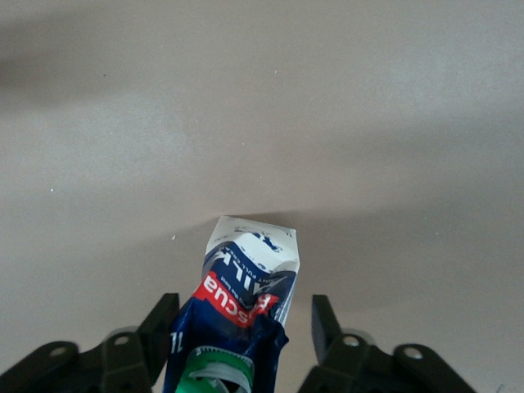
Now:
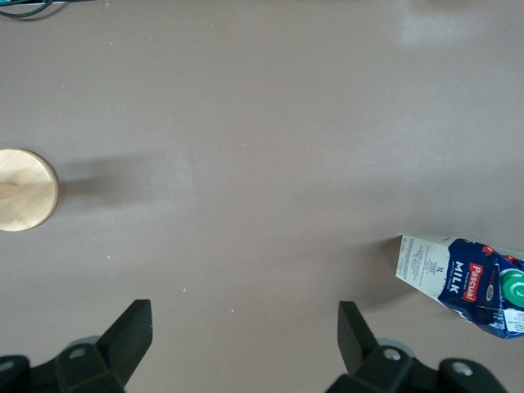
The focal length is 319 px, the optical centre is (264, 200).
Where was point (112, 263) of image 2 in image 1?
[59, 199]
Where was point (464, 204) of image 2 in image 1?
out of view
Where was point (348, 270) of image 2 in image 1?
[441, 197]
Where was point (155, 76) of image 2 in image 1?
out of view
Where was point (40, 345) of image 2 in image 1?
out of view
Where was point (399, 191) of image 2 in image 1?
out of view
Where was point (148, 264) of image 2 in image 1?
[114, 199]
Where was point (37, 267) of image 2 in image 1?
out of view
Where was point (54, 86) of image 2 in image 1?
out of view
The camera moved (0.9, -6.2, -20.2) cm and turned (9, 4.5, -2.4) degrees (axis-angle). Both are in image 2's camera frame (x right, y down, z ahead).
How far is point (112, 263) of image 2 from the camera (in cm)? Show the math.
Same point in image 1: (59, 199)
Lens distortion: small
With the camera's turn undone = (59, 199) rotated by (-9, -4.5, 2.4) degrees = (18, 241)
Parallax in x = 18 - 112 = -94 px
Pixels from centre = 18 - 264 = -246 px
Depth = (focal length * move right - pixels from centre * move ahead) / parallax = (319 * 0.9 - (-246) * (-20.2)) / (-94) = (287.1 - 4969.2) / (-94) = -4682.1 / (-94) = 49.8 cm
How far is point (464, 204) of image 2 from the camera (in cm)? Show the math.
Same point in image 1: out of view, so can't triangulate
Depth by eye: about 51.6 cm
